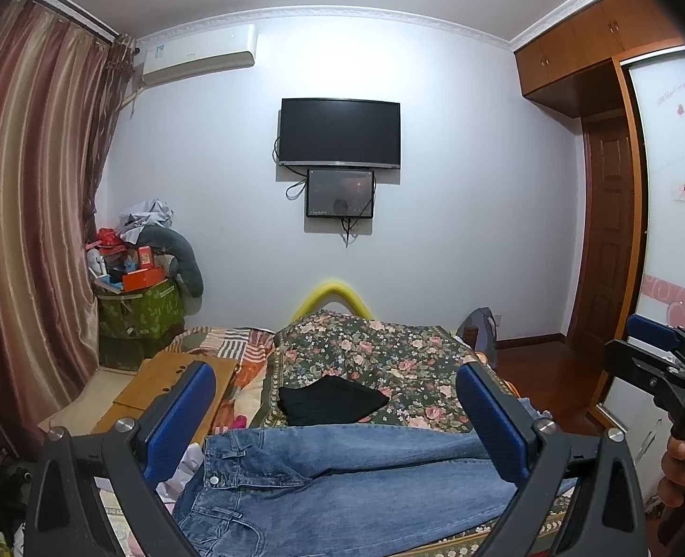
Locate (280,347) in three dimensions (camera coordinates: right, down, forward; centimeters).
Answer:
(-22.1, 24.7, 99.7)

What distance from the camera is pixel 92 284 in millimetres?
1229

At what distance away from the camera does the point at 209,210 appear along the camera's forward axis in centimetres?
168.1

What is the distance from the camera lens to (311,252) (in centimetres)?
180.3

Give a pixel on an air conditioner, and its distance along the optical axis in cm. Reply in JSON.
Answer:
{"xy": [200, 54], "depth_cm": 130.6}

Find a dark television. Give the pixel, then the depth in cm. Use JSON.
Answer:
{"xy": [340, 132], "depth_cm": 158.6}

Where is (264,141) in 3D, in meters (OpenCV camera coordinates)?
(-0.480, -0.856, 1.622)

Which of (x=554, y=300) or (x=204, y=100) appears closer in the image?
(x=204, y=100)

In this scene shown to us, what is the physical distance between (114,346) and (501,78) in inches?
133.81

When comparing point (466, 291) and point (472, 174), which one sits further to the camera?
point (466, 291)

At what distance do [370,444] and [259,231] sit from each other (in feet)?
4.972

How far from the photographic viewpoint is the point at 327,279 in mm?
1847

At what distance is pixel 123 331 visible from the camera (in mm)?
1329

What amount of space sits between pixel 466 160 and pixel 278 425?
6.221 feet

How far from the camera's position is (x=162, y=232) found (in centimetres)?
149.7

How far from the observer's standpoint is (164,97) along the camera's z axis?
57.71 inches

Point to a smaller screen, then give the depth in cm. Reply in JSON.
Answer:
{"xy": [340, 193], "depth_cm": 166.1}

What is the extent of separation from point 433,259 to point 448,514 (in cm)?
170.4

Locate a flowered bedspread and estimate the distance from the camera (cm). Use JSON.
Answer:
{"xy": [405, 360], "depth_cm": 93.2}

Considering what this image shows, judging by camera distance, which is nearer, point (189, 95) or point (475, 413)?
point (475, 413)

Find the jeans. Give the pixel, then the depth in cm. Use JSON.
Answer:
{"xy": [334, 487], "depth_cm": 37.8}

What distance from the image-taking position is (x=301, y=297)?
6.098 ft

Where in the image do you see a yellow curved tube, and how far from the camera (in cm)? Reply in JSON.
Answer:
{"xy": [332, 296], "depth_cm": 185.3}
